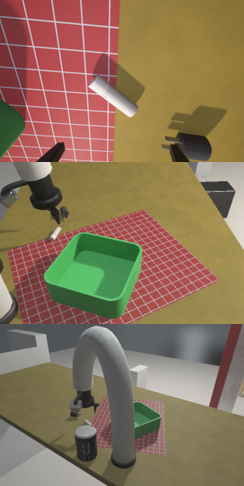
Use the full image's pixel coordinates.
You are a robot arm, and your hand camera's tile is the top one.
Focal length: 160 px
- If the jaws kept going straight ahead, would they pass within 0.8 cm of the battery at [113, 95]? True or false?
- False
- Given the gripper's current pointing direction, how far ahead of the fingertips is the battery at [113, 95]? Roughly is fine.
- 4 cm
